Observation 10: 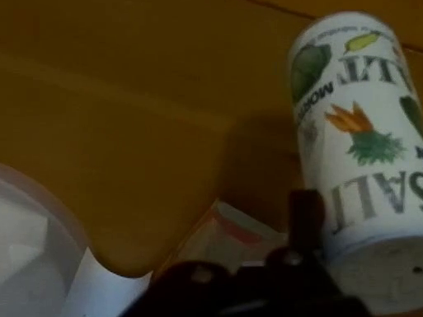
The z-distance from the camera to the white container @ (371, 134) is 16.5 centimetres.
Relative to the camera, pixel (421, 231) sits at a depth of 14.5 centimetres.
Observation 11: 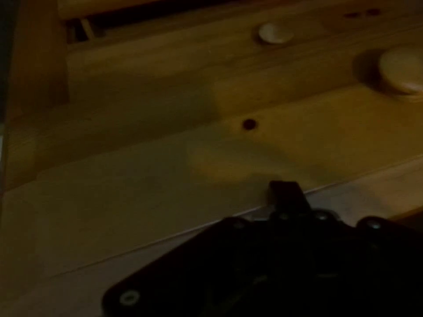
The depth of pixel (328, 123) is 19.6 centimetres.
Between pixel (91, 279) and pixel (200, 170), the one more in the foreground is pixel (91, 279).
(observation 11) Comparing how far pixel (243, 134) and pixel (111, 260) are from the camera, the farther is pixel (243, 134).
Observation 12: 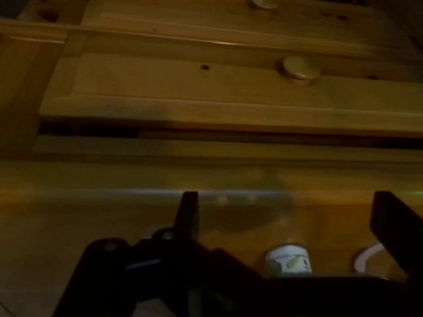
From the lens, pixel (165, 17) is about 44.7 centimetres away.
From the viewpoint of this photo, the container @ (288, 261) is 29.2 centimetres away.
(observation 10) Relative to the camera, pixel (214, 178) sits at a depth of 36.4 centimetres.
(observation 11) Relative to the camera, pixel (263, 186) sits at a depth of 17.4 centimetres.
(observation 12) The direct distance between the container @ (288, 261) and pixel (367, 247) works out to 8.9 centimetres.
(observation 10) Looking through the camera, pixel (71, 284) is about 40.1 centimetres away.
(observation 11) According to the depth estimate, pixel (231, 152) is 18.9 centimetres from the camera.
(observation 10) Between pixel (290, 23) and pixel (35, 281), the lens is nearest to pixel (290, 23).
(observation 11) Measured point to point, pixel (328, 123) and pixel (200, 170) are 8.4 centimetres apart.
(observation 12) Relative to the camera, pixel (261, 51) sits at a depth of 43.2 centimetres.
